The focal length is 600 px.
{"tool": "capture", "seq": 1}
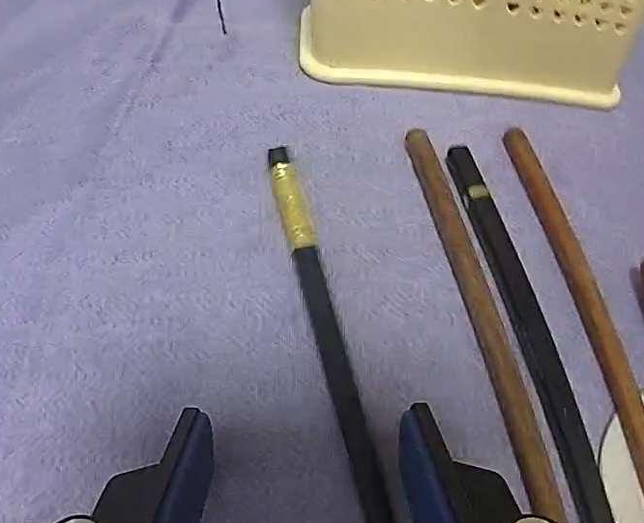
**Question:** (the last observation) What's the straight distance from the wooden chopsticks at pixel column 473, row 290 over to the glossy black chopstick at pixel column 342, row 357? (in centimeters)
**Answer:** 4.0 cm

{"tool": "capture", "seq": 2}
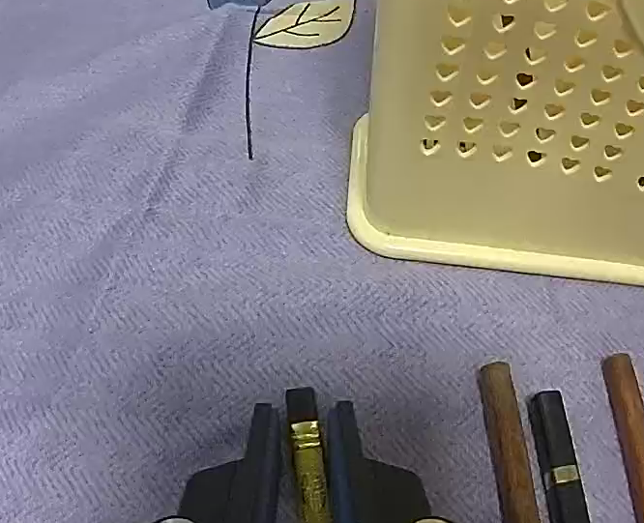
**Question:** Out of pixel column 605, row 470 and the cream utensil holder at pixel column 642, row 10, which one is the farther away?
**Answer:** Pixel column 605, row 470

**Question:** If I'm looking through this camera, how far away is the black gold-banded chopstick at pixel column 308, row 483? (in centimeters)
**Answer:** 11.2 cm

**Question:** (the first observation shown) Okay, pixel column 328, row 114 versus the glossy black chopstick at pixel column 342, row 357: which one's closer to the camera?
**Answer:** The glossy black chopstick at pixel column 342, row 357

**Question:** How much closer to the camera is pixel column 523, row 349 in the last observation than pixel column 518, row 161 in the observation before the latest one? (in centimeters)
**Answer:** 4.1 cm

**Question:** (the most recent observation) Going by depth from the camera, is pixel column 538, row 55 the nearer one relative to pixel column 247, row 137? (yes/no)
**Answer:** Yes

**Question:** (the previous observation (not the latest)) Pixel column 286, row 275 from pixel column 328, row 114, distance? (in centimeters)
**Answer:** 7.1 cm

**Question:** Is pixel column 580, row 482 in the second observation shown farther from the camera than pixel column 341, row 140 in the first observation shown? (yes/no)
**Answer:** No

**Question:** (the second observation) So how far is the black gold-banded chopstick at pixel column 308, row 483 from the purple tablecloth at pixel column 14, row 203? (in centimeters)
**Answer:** 12.2 cm

